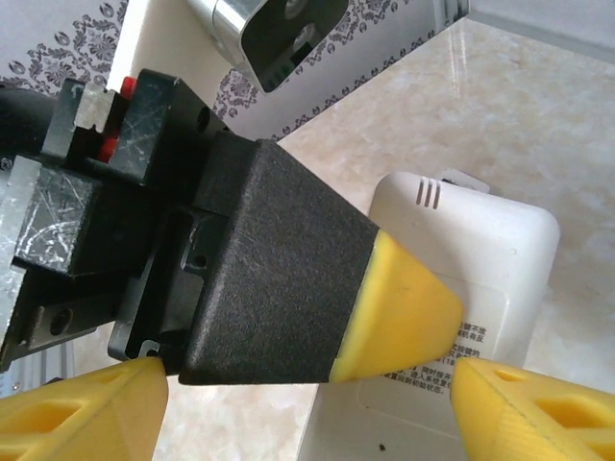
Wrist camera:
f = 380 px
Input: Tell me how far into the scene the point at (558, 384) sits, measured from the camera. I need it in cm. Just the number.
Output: 7.5
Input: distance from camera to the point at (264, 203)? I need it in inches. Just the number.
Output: 3.2
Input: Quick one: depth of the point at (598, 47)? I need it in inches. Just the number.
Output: 17.1
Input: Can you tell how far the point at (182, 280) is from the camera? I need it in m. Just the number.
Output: 0.096
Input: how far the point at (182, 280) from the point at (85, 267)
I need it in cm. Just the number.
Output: 2.7
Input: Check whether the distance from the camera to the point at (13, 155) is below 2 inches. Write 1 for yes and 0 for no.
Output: 0
